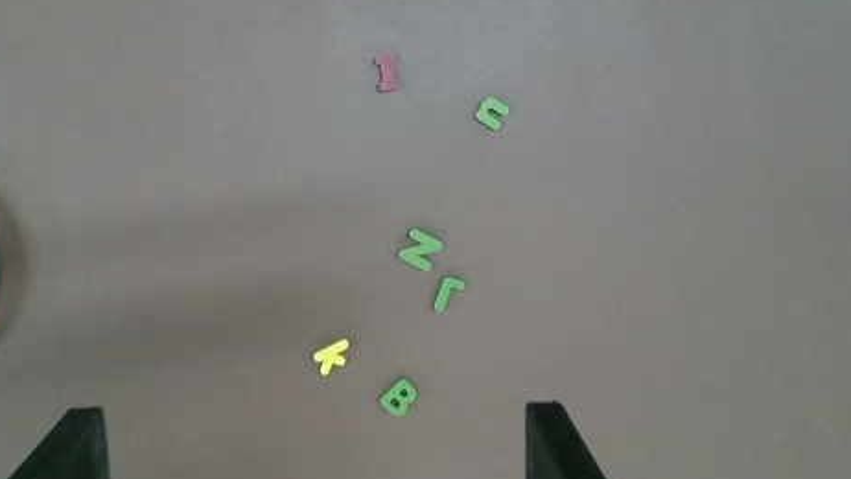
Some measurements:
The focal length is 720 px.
depth of the green letters located at (419, 260)
[cm] No need to be exact. Digits only. 58
How far to the side of the end effector does the green letters located at (419, 260) lie, in cm? No need to be exact. Digits only. Count left as positive. -6
